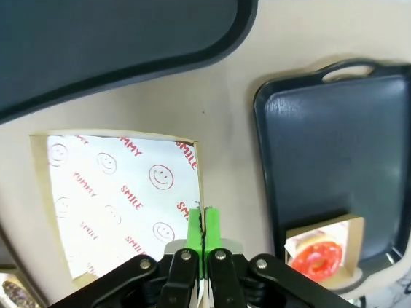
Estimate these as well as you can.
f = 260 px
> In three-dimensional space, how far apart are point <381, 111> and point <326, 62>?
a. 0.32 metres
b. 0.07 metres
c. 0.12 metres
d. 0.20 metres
c.
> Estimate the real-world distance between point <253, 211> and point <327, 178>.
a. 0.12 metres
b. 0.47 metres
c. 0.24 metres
a.
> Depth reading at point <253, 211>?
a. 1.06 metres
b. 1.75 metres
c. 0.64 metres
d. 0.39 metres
d.
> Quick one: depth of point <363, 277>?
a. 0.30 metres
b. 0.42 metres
b.
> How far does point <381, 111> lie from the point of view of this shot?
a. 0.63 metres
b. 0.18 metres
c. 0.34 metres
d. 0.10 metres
c.
